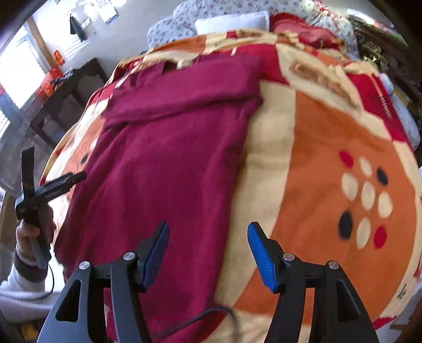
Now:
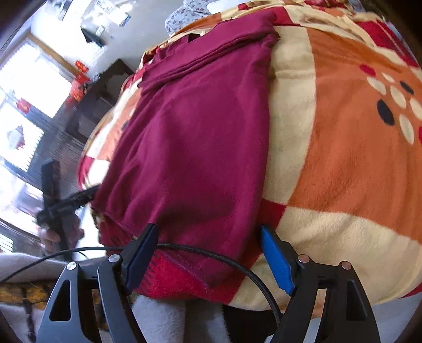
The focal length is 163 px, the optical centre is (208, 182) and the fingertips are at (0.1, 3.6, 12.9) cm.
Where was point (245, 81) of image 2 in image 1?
[213, 170]
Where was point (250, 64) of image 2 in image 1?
[222, 144]
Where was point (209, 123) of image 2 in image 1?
[168, 213]
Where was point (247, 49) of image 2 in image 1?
[222, 113]
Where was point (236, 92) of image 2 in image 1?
[201, 183]
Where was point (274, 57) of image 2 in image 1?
[250, 132]
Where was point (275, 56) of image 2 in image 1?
[251, 131]
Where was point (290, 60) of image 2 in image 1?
[266, 140]
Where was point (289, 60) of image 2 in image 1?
[265, 141]
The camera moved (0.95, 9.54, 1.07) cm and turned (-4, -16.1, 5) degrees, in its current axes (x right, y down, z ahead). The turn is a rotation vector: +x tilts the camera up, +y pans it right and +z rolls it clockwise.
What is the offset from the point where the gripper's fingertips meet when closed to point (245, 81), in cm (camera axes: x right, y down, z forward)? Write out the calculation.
In image 1: (213, 170)
Lens distortion: too large to triangulate
Depth ≈ 16.5 cm
Right of the camera ≈ 4.6 cm
Down from the camera ≈ -12.2 cm
From the fingertips = (right, down, depth) - fingertips = (4.6, -12.2, 16.5) - (0.1, 3.6, 12.9) = (4.5, -15.8, 3.6) cm
Between the fingers? no
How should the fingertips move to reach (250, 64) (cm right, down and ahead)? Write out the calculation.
In image 1: (222, 144)
Lens distortion: too large to triangulate
Depth ≈ 16.8 cm
Right of the camera ≈ 5.6 cm
Down from the camera ≈ -15.5 cm
From the fingertips = (right, down, depth) - fingertips = (5.6, -15.5, 16.8) - (0.1, 3.6, 12.9) = (5.5, -19.1, 3.9) cm
Between the fingers? no
